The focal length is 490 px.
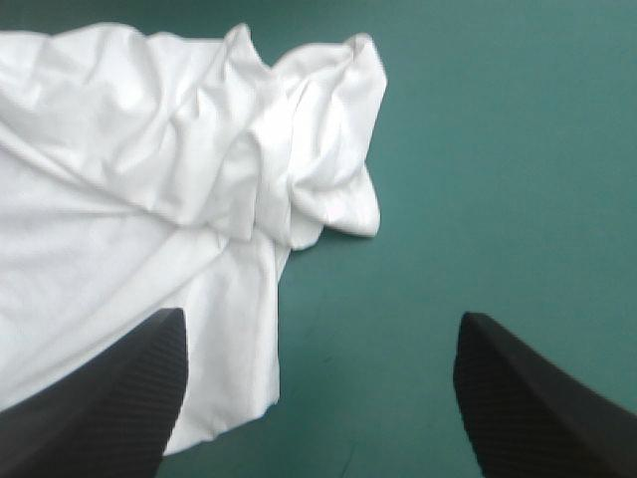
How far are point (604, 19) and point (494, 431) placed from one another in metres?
0.502

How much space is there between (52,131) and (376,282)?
28.0 centimetres

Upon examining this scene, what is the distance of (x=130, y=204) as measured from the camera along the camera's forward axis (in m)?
0.384

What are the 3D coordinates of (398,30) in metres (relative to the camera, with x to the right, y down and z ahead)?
(0.075, -0.172, 0.458)

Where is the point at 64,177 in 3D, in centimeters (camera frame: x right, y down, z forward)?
(-19.4, -2.9, 37.9)

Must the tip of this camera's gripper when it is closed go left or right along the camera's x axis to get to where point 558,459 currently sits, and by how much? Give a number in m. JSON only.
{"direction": "right", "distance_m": 0.035}

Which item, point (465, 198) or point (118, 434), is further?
point (465, 198)

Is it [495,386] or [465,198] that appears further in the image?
[465,198]

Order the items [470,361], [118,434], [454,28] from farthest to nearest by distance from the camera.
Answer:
[454,28] > [470,361] > [118,434]

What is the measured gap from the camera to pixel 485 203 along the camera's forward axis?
413mm

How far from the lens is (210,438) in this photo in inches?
13.66

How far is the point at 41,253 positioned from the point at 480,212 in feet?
1.128

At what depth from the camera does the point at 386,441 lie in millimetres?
354

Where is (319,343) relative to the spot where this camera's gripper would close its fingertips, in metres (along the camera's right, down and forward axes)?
(0.001, 0.064, 0.249)

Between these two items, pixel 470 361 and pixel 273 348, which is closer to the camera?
pixel 470 361

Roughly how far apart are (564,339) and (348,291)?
0.559ft

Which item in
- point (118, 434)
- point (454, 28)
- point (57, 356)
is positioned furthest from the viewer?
point (454, 28)

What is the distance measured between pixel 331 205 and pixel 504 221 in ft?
0.485

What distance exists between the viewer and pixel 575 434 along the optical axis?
2.80 inches

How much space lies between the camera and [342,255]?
392mm

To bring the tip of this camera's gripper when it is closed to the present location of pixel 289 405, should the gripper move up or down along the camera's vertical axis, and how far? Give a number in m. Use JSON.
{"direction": "down", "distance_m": 0.105}

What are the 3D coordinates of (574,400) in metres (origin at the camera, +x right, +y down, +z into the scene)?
(0.042, 0.030, 0.081)

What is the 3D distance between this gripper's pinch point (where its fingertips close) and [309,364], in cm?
25.7

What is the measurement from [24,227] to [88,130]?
0.283ft

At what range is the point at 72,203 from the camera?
0.379 metres

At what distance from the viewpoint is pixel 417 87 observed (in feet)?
1.450

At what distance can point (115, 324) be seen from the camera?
0.351 m
